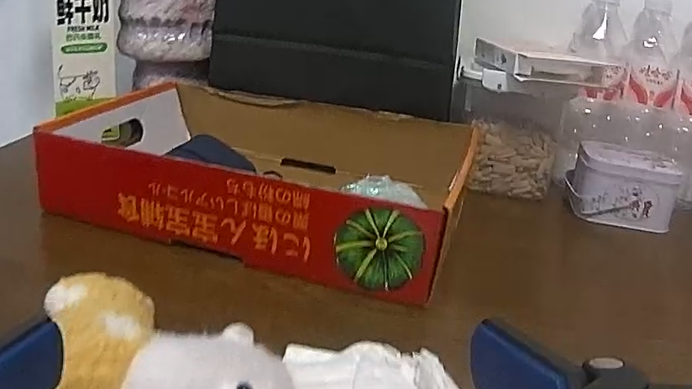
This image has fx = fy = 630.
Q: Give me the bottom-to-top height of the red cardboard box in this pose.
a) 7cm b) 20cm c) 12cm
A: a)
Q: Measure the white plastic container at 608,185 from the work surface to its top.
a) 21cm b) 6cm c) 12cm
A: b)
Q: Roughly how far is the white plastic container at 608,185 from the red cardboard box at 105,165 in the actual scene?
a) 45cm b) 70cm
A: a)
